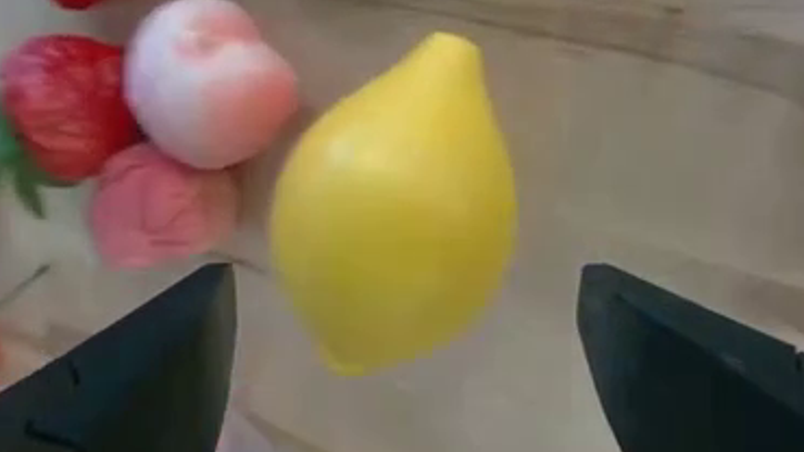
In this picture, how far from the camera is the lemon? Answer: 11 cm
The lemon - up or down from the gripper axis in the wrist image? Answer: Up
